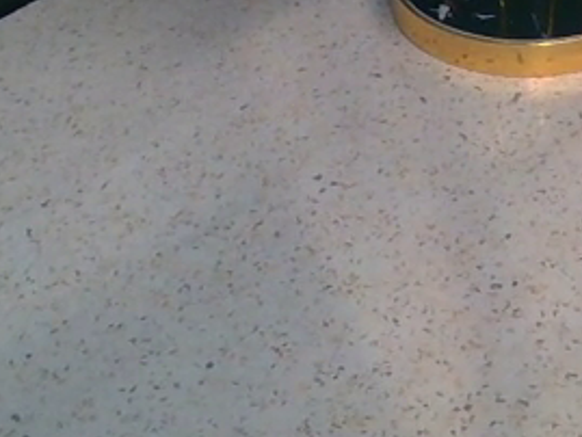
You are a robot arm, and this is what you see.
Q1. What's the distance from my viewpoint to the spot at pixel (477, 128), in cm? No need to be exact. Just the number.
A1. 41

Q2. How far does the camera sit from the spot at pixel (342, 249), in cm? No need to be exact. Just the number.
A2. 37

Q3. Depth of the spot at pixel (487, 303) from the viewer, in cm? No need to be exact. Just the number.
A3. 34

Q4. What distance separates the spot at pixel (565, 156) from the camera, in cm? No need to be exact. Just the number.
A4. 39

Q5. I need to know if the spot at pixel (557, 252) is closer than 82 cm to the camera. Return a boolean.
A5. True

Q6. Which object has the greater depth, the spot at pixel (96, 133) or the spot at pixel (89, 401)?
A6. spot at pixel (96, 133)

